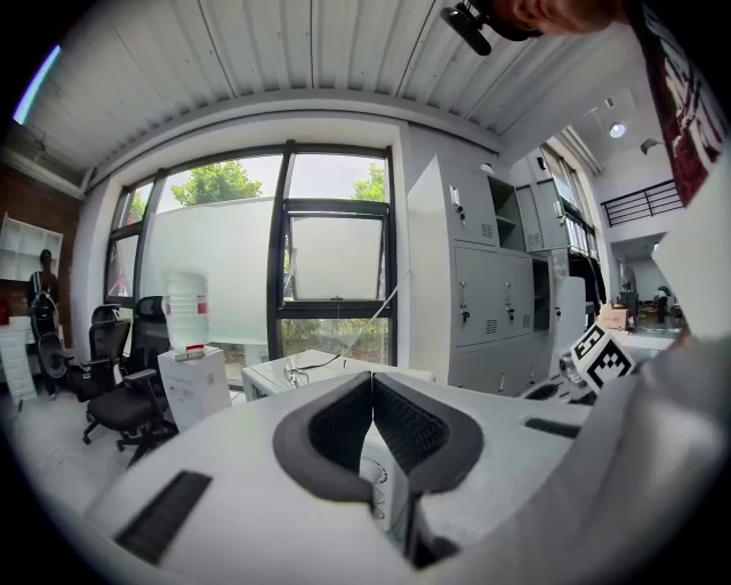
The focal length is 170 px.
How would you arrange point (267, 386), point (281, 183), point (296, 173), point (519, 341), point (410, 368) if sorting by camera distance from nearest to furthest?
1. point (267, 386)
2. point (519, 341)
3. point (410, 368)
4. point (281, 183)
5. point (296, 173)

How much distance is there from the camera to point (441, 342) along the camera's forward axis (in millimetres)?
701

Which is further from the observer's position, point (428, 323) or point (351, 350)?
point (351, 350)

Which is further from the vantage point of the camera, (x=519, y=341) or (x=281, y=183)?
(x=281, y=183)

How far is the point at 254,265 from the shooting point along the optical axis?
1.212 meters

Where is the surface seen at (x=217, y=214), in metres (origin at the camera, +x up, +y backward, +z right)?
(0.664, -1.165, -1.335)

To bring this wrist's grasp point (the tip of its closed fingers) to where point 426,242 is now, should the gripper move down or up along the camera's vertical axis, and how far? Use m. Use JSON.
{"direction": "up", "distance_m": 0.290}

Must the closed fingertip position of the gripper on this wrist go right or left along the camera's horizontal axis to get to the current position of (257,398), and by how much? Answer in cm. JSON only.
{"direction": "left", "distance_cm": 30.2}

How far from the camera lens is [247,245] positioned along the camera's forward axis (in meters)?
1.208

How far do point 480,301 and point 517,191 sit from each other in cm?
76.8

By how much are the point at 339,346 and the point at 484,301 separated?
44.16 inches

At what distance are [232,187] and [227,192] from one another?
5.9 centimetres

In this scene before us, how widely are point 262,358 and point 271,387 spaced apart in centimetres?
120.1

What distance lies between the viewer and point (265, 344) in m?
1.217

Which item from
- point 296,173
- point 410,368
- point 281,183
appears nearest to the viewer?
point 410,368

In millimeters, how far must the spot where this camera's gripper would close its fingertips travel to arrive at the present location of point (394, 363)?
1323

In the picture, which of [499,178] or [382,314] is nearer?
[499,178]

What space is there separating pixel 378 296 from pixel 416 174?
1.047 meters

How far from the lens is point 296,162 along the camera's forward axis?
1.325 metres

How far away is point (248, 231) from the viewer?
1212mm

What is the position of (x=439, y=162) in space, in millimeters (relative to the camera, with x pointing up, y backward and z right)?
(599, -675, 335)

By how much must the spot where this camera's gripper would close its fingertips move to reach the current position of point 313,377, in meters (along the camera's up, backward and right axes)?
(-0.139, -0.230, -0.127)

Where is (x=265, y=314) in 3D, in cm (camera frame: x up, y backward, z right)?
(-20.1, -121.6, -79.9)

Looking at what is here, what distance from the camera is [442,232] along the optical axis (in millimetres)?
696

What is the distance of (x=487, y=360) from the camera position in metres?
0.666

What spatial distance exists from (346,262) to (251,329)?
38.17 inches

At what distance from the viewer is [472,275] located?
26.32 inches
